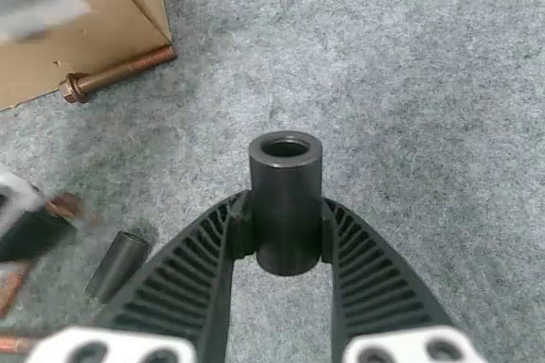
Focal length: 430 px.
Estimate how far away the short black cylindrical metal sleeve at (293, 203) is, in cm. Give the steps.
Real size: about 1.9 cm
Edges: (250, 203), (321, 203)
Apparent size = 321 - 250 = 71 px
Depth = focal length * real size / apparent size = 430 * 1.9 / 71 = 11.5 cm
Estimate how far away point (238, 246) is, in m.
0.113
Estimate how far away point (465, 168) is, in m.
0.224
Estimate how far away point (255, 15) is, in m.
0.286
